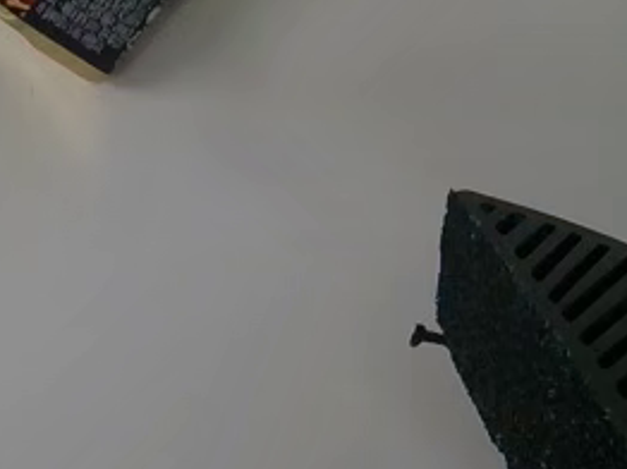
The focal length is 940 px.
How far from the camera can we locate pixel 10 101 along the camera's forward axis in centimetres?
27.2

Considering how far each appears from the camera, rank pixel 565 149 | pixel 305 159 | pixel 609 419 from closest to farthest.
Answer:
pixel 609 419, pixel 565 149, pixel 305 159

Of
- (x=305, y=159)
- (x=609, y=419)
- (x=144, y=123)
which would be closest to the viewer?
(x=609, y=419)

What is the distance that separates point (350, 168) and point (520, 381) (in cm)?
12.1

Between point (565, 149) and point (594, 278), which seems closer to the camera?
point (594, 278)

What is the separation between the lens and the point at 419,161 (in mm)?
213

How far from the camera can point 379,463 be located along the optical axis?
0.642 feet

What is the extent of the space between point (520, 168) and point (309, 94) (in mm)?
55

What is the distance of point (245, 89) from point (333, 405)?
8.4cm

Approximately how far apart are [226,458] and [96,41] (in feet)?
0.36

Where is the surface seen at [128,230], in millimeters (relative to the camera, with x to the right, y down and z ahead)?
(-48, -1, 240)

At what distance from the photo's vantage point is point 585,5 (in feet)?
0.69

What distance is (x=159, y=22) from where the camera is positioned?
10.12 inches

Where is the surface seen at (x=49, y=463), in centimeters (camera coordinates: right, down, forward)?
(-6.6, 5.7, 22.8)

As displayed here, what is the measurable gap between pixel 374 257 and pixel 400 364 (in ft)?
0.08

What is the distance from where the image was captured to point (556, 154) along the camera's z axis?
20.2 centimetres

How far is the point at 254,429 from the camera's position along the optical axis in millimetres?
209

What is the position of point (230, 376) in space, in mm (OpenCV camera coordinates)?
(-19, 33, 215)

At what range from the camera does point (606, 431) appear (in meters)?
0.08

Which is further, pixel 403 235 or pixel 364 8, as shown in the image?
pixel 364 8

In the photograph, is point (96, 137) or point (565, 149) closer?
point (565, 149)

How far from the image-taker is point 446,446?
0.19 meters

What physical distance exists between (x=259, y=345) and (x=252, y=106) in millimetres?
61
